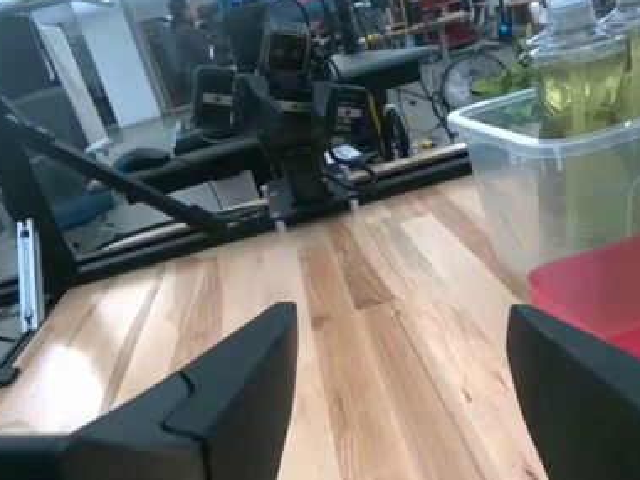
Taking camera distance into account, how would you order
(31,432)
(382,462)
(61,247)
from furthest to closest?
(61,247), (31,432), (382,462)

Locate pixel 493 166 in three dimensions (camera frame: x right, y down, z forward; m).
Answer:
(0.142, -0.060, 0.437)

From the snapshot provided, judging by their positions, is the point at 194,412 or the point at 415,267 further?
the point at 415,267

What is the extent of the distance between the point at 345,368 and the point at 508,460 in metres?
0.149

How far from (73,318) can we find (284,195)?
307 millimetres

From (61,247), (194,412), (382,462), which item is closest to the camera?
(194,412)

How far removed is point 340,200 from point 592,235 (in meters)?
0.402

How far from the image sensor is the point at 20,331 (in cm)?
64.7

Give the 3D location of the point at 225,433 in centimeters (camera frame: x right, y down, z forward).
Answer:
(-1.1, 2.3, 6.6)

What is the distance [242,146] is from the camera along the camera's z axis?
80.3 cm

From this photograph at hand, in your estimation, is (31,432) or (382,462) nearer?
(382,462)

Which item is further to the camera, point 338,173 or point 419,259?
point 338,173

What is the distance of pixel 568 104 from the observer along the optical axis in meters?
0.356

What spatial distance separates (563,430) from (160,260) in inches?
28.08

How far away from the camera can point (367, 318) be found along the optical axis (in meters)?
0.486

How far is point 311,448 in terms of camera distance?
1.173 ft

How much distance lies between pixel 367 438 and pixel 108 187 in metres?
0.513

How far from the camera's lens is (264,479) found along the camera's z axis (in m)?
0.084

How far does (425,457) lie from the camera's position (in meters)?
0.326

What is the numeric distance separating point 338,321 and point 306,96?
0.269 m

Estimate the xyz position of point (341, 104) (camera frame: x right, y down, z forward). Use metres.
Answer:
(0.027, -0.161, 0.644)

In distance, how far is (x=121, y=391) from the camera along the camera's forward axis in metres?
0.475

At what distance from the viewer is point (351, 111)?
2.160 ft
